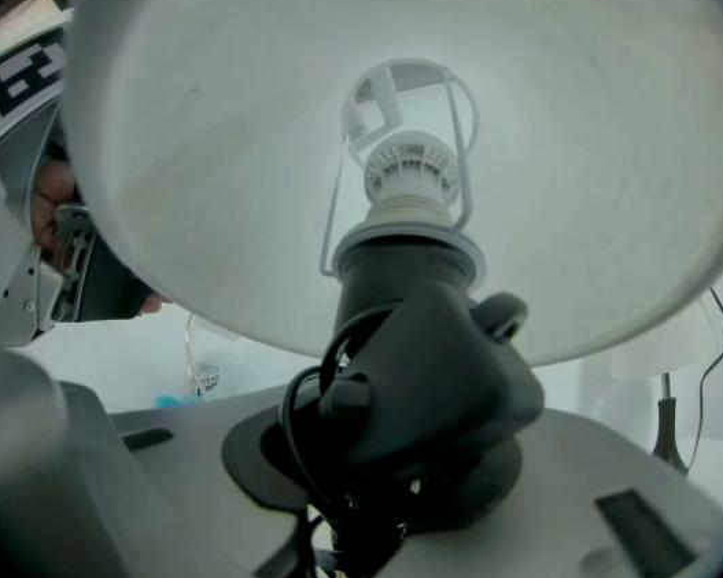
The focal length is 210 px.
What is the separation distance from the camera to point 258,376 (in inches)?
21.87

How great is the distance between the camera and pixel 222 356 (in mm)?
562

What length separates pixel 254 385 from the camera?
550 mm

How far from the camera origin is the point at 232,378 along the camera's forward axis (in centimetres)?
57.5

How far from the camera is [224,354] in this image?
56.5 cm
